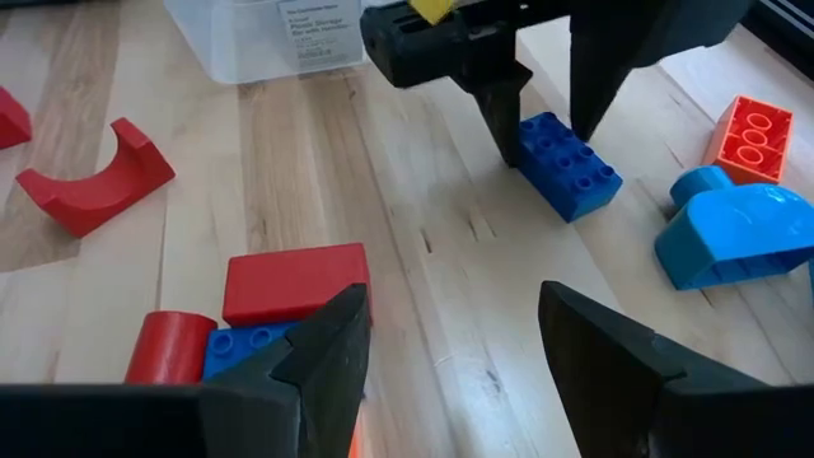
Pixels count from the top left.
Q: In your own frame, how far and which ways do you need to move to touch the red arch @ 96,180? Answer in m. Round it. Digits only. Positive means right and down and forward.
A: (-0.19, 0.00, 0.13)
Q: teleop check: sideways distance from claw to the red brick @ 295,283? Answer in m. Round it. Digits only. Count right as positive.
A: -0.06
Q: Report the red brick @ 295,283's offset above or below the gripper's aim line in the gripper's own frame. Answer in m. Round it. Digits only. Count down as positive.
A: 0.03
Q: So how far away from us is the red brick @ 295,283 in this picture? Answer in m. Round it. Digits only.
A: 0.18
